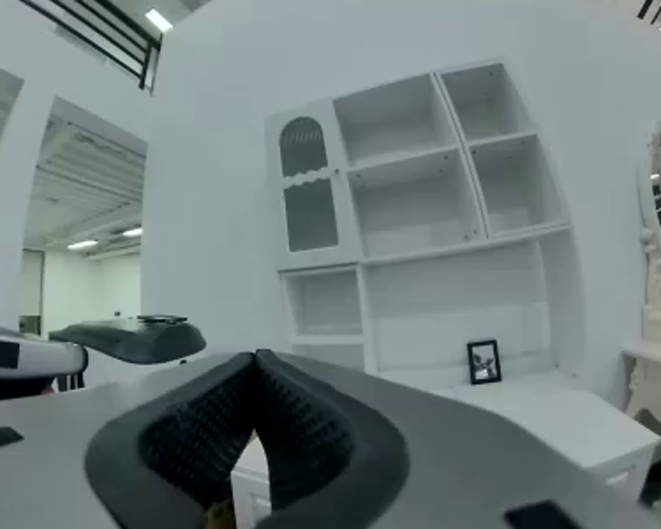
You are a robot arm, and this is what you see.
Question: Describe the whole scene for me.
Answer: A dark gripper reaches into the view from the bottom, in a bright room with tall white walls. Ahead is a white desk with mostly empty shelves above it and a small black picture frame on top. On the left, an opening in the wall shows another room with ceiling lights, and there is a dark railing high above.

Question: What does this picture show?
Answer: It shows a gripper's view of a white desk and shelving unit against a white wall in a bright indoor space.

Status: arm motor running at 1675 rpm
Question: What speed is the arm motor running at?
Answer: The arm motor is running at 1675 rpm.

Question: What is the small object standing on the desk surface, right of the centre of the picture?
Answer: It is a picture frame with a black border.

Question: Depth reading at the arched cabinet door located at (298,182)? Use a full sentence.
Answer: The estimated depth of the arched cabinet door located at (298,182) from the camera is 1.00m.

